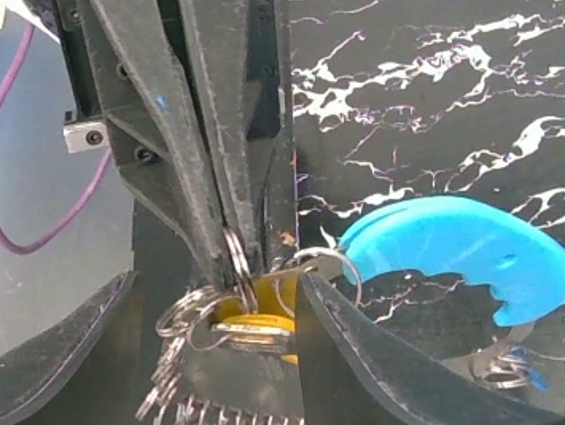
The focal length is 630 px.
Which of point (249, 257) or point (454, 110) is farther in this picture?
point (454, 110)

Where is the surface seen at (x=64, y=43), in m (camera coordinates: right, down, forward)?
(-0.071, -0.055, 0.197)

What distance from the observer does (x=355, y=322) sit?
109 millimetres

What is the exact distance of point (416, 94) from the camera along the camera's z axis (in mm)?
498

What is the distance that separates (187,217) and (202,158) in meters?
0.02

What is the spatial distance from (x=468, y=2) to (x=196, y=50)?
405 millimetres

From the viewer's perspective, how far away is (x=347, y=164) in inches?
19.60

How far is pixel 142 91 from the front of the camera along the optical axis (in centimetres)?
16.1

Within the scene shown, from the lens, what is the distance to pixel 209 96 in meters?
0.16

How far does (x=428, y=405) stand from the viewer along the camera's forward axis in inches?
2.92

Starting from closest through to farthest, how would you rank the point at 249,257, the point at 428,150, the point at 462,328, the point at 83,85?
the point at 249,257, the point at 83,85, the point at 462,328, the point at 428,150

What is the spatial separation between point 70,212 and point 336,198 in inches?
10.40

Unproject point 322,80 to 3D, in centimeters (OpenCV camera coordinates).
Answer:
(3.3, -11.2, 53.5)

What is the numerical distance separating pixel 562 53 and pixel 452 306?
0.660 ft

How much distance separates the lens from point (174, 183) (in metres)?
0.19

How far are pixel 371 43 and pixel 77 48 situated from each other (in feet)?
1.22

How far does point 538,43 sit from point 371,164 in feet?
0.49

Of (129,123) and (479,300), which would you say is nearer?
(129,123)

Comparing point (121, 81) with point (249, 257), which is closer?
point (249, 257)

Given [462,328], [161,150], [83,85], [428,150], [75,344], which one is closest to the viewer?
[75,344]

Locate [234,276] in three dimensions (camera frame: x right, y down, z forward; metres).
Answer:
(-0.012, 0.015, 0.151)

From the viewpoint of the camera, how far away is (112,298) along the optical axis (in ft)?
0.39

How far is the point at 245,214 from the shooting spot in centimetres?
15.2
